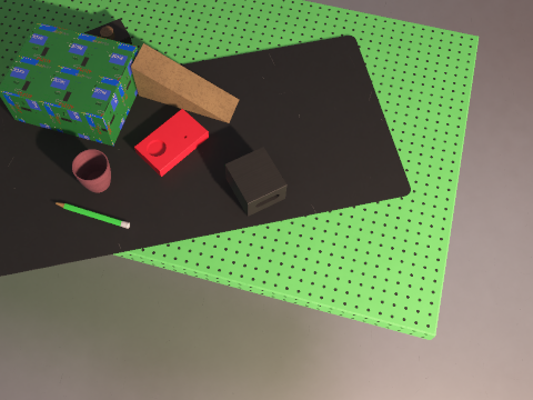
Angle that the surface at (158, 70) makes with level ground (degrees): 26
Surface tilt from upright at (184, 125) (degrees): 90
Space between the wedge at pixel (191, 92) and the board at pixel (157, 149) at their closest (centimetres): 1
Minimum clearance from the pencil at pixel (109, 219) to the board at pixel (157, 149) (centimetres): 8
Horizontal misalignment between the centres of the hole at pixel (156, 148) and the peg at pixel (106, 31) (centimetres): 22
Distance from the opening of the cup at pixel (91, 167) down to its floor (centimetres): 5
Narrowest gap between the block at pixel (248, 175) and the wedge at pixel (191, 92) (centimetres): 8
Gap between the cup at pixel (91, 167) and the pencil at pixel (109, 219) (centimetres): 3
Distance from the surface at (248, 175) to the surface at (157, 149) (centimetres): 15
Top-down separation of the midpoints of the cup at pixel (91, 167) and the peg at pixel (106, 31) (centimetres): 25
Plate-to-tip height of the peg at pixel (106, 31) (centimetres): 1
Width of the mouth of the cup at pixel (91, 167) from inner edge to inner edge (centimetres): 5
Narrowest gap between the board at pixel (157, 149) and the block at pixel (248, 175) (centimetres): 7
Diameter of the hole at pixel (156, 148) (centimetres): 3
